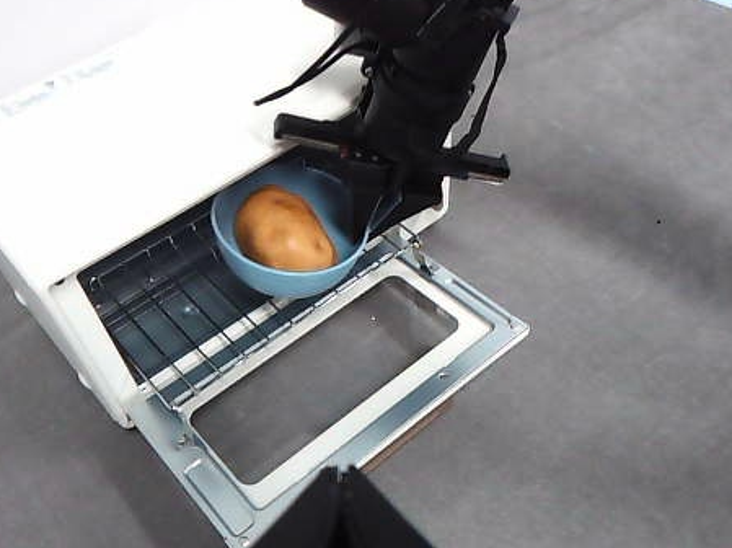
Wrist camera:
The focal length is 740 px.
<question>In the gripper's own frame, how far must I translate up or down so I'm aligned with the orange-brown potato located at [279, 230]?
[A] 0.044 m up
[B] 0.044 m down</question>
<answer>[B] 0.044 m down</answer>
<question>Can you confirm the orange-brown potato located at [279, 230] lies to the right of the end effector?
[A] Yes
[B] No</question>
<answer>[B] No</answer>
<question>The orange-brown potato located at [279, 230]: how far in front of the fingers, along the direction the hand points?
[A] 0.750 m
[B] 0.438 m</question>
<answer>[B] 0.438 m</answer>
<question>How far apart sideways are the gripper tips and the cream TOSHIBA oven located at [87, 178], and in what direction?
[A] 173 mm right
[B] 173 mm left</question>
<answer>[B] 173 mm left</answer>
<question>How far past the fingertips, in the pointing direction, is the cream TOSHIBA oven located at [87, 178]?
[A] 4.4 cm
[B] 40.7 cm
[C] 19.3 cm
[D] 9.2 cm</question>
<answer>[B] 40.7 cm</answer>
